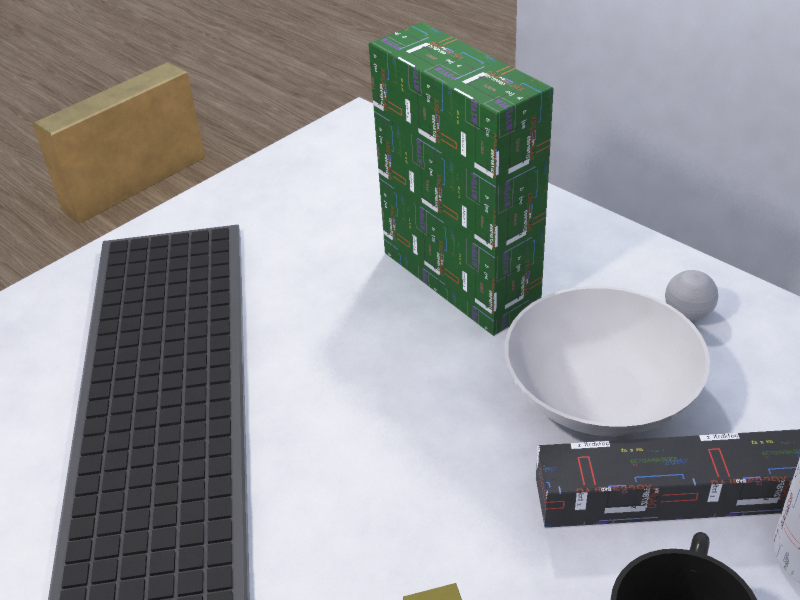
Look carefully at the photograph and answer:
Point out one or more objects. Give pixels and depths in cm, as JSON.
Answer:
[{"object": "bowl", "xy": [606, 359], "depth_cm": 79.0}, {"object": "keyboard", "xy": [160, 428], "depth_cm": 74.1}]

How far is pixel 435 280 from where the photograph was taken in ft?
2.83

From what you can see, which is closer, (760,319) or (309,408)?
(309,408)

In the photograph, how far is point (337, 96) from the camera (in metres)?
3.03

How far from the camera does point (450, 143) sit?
2.453ft

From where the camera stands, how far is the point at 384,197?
86.9 cm

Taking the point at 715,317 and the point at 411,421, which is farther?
the point at 715,317

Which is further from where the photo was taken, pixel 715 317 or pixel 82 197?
pixel 82 197

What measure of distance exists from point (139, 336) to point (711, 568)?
0.50 metres

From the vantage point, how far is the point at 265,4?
356.7cm

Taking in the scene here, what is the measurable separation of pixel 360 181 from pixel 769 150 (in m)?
0.50

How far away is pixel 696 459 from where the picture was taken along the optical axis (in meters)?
0.67

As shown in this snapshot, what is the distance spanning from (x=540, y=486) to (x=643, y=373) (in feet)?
0.49

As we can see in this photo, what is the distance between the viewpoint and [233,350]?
0.81m

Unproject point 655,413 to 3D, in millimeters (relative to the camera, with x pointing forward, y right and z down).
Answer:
(737, 192, 85)

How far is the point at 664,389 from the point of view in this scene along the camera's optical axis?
755 mm

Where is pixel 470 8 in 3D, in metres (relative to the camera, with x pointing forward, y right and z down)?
(3.453, 0.249, -1.028)

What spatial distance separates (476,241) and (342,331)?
14.5 cm
